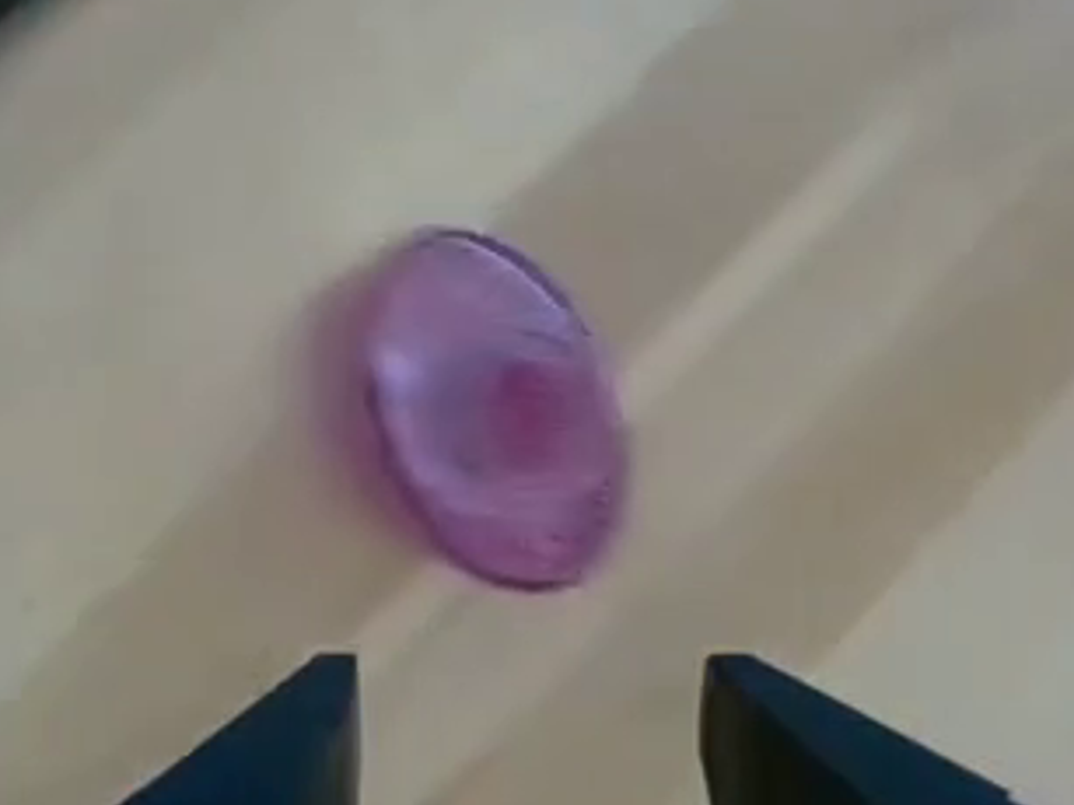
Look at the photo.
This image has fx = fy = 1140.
Can the hand, opened 7 cm, get around the pink vase at pixel (498, 411)? Reply YES or NO.
YES
Actual length of the pink vase at pixel (498, 411), please. No need to be exact. Answer in a sentence.
Physically, the pink vase at pixel (498, 411) is about 6 cm in length.
Camera distance of the pink vase at pixel (498, 411)? No need to be exact. Answer in a sentence.
The z-distance from the camera to the pink vase at pixel (498, 411) is 19 cm.
